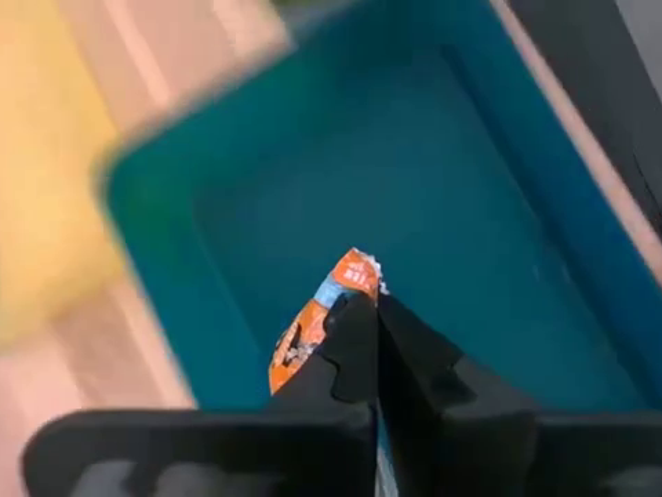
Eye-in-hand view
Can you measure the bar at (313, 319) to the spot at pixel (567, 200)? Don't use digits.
fourteen centimetres
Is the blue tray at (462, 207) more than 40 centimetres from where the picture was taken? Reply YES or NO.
NO
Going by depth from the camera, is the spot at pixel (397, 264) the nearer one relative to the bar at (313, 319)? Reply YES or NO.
NO
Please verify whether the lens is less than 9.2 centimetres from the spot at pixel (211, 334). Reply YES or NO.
NO
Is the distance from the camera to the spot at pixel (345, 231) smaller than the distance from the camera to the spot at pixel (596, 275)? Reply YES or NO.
NO
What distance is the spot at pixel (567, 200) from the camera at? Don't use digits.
nineteen centimetres
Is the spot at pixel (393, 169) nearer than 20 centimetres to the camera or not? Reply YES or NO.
NO
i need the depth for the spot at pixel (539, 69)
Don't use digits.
twenty-three centimetres
